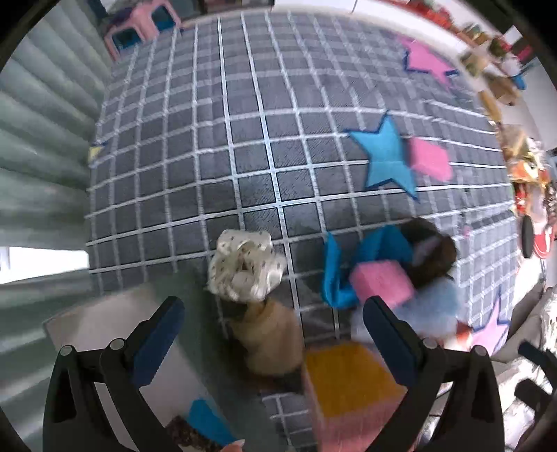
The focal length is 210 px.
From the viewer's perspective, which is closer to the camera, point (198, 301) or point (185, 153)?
point (198, 301)

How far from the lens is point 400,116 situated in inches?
8.99

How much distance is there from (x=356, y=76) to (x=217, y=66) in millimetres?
202

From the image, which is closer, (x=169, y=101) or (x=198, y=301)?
(x=198, y=301)

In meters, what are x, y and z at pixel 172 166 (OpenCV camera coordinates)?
(-0.117, -0.081, 0.218)

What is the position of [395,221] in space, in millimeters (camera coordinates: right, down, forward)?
(144, -19, 223)

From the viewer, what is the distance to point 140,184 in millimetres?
216

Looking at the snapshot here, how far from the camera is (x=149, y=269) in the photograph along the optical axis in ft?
0.70

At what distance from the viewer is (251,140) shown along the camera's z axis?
222 mm

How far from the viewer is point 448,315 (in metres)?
0.15

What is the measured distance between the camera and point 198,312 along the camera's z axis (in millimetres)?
184

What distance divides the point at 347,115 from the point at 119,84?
366mm

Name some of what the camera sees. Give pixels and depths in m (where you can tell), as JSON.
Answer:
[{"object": "counter", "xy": [243, 138], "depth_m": 0.222}, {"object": "white bin", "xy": [115, 333]}, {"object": "blue cloth", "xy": [334, 275], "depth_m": 0.195}, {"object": "pink sponge", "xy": [381, 283], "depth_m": 0.162}]

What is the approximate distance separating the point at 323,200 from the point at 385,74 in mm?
253

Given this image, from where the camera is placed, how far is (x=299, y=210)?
220 mm

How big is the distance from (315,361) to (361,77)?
374mm

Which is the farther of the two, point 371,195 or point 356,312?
point 371,195

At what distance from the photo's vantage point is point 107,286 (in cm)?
21.2
